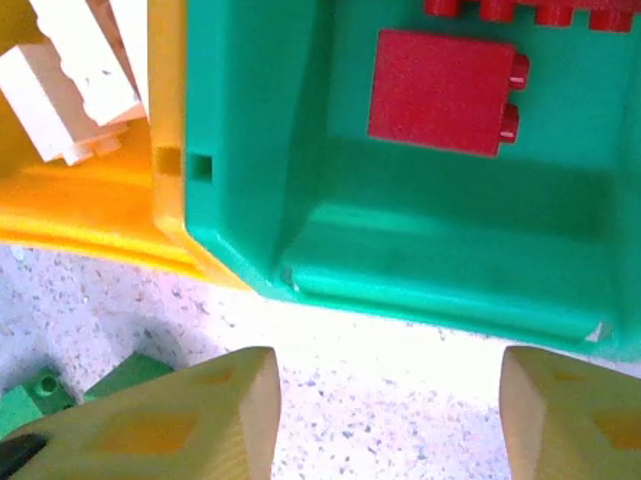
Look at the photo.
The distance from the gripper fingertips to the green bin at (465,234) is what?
10.7 centimeters
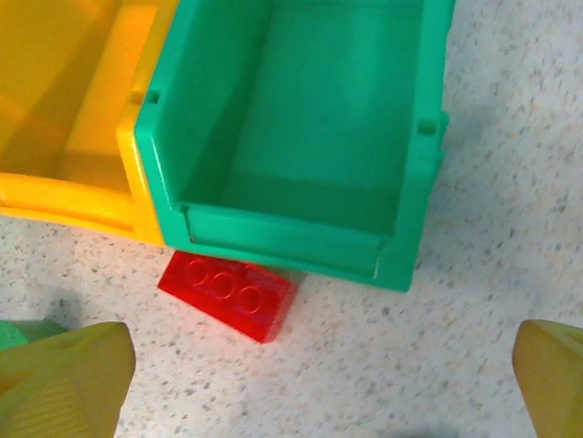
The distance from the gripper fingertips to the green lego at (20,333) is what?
19.3 centimeters
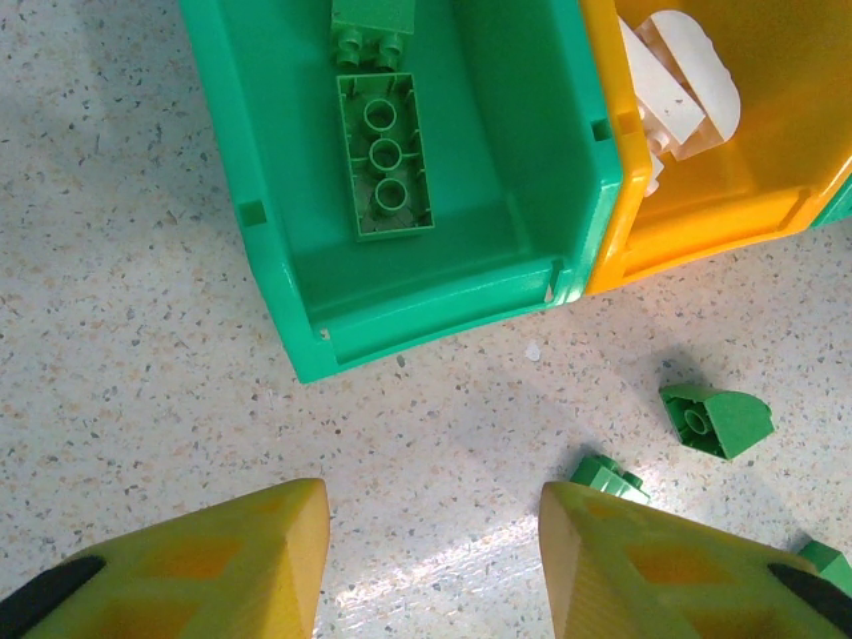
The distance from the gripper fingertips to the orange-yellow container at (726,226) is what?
19.6 centimeters
